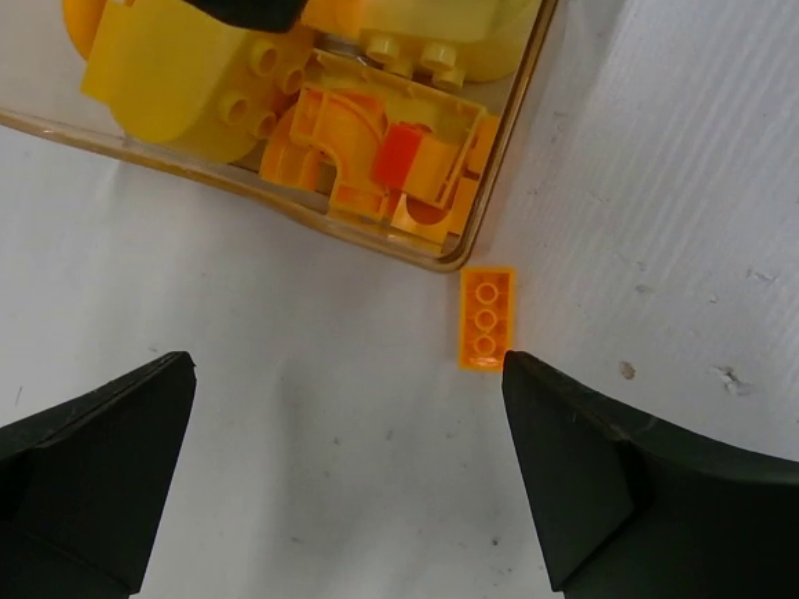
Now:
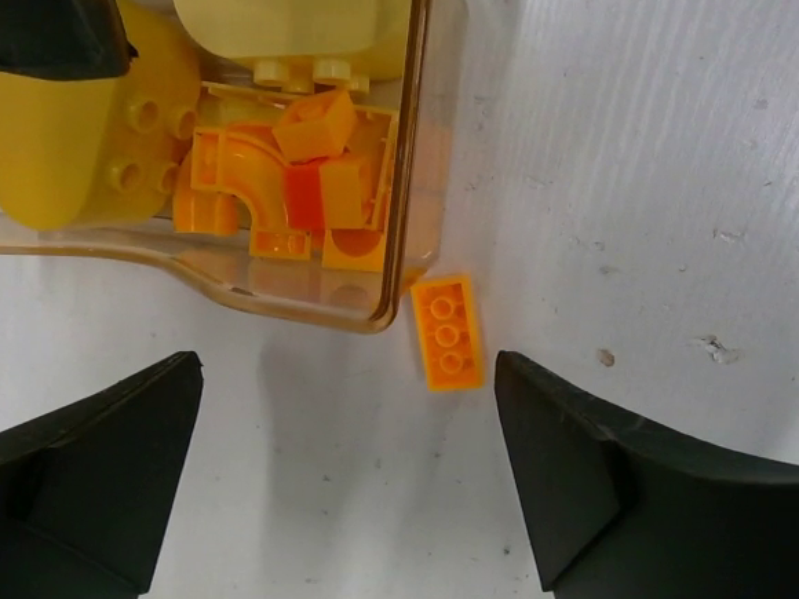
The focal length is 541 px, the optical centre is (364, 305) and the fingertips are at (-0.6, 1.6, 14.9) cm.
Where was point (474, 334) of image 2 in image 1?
[510, 324]
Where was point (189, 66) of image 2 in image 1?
[307, 31]
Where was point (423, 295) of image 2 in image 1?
[470, 279]
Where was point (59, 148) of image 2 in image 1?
[184, 71]
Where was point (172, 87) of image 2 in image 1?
[289, 45]
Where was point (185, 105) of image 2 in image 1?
[296, 64]
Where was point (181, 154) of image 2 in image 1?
[282, 106]
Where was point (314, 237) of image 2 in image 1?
[391, 200]
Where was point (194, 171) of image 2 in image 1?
[295, 121]
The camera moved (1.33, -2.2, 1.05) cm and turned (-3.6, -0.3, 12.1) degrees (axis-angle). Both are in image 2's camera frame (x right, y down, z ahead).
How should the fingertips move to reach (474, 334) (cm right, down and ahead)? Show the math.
In image 1: (510, 324)
Lens distortion: small
Without the rotation = (510, 324) rotated by (3.6, 0.3, -12.1) degrees = (510, 259)
Disparity in y = 259 - 334 = -75 px
Pixels from centre = 259 - 305 = -46 px
Depth = (focal length · move down - pixels from centre · move ahead) / disparity = (541 · (-2.2) - (-46) · 1.05) / (-75) = (-1190.2 - (-48.3)) / (-75) = -1141.9 / (-75) = 15.2 cm
Right of the camera = (x - centre x) · depth / focal length = (474 - 364) · 15.2 / 541 = 3.1 cm
Down from the camera = (y - centre y) · depth / focal length = (334 - 305) · 15.2 / 541 = 0.8 cm
Offset = (right, down, depth) - fingertips = (3.1, 0.8, 15.2) - (-0.6, 1.6, 14.9) = (3.7, -0.8, 0.3) cm
Would the fingertips close on that exact spot? maybe
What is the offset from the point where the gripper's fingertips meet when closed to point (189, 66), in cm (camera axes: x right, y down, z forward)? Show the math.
In image 1: (307, 31)
Lens distortion: small
Without the rotation = (307, 31) rotated by (3.6, 0.3, -12.1) degrees = (246, 6)
Disparity in y = 6 - 66 = -60 px
Pixels from centre = 6 - 305 = -299 px
Depth = (focal length · move down - pixels from centre · move ahead) / disparity = (541 · (-2.2) - (-299) · 1.05) / (-60) = (-1190.2 - (-313.95)) / (-60) = -876.25 / (-60) = 14.6 cm
Right of the camera = (x - centre x) · depth / focal length = (189 - 364) · 14.6 / 541 = -4.7 cm
Down from the camera = (y - centre y) · depth / focal length = (66 - 305) · 14.6 / 541 = -6.4 cm
Offset = (right, down, depth) - fingertips = (-4.7, -6.4, 14.6) - (-0.6, 1.6, 14.9) = (-4.1, -8.0, -0.3) cm
Would the fingertips close on that exact spot? no
